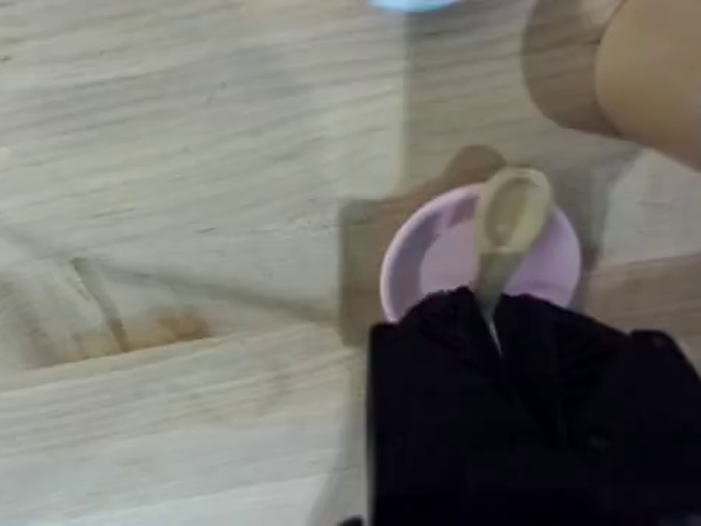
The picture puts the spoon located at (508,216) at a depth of 0.199 meters.
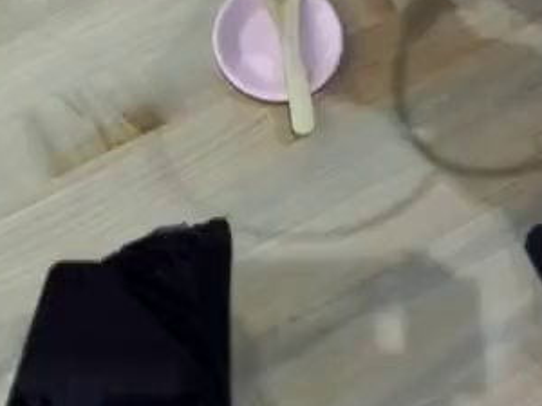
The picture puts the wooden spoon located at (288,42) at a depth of 0.394 meters.
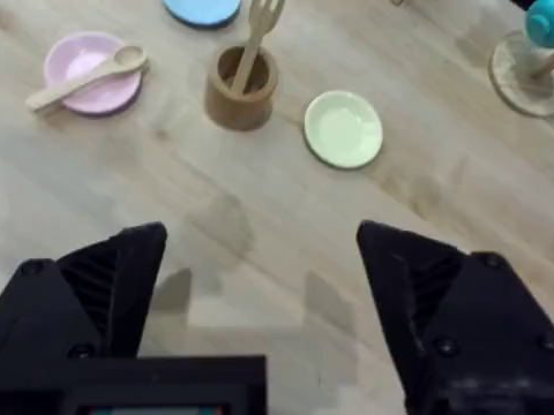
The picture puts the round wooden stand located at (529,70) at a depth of 0.485 meters.
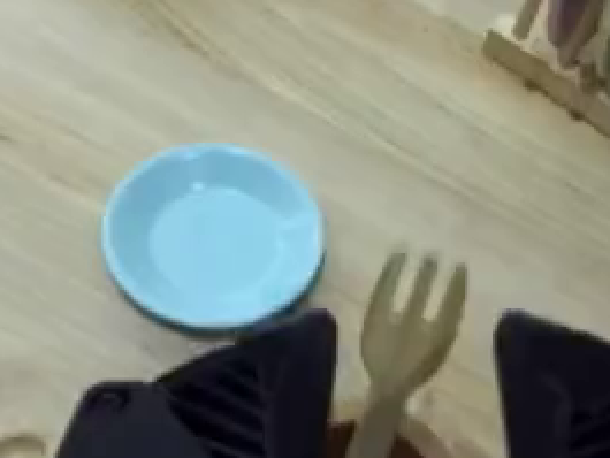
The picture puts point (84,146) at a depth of 0.342 meters.
